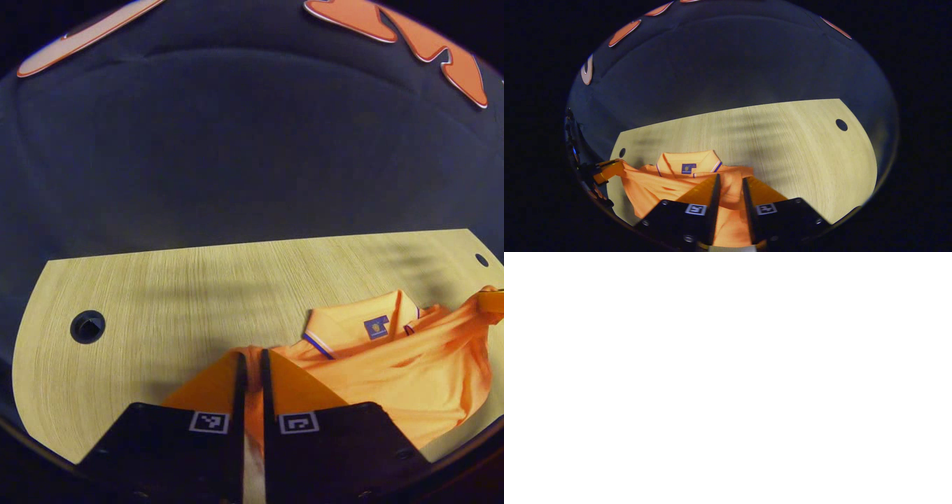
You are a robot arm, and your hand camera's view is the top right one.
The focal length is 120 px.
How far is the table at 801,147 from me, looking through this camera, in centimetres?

21.6 centimetres

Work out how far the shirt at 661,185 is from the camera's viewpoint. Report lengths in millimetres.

196 millimetres

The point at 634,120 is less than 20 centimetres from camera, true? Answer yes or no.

no

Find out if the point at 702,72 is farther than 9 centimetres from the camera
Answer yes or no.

yes

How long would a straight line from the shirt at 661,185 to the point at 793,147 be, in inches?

12.7 inches

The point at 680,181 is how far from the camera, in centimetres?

19.6 centimetres

